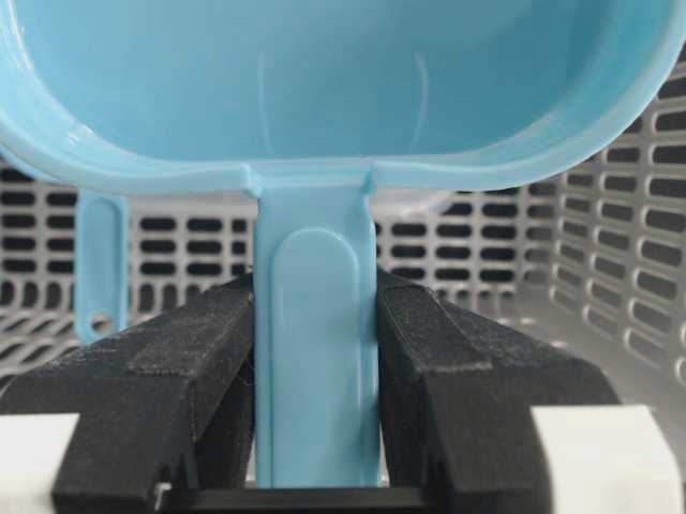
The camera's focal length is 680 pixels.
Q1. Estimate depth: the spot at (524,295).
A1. About 414mm

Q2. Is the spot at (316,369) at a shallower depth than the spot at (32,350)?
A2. Yes

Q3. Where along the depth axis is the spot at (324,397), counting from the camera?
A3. About 124mm

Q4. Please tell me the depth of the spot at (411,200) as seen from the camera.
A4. About 340mm

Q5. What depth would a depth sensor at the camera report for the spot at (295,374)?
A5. About 125mm

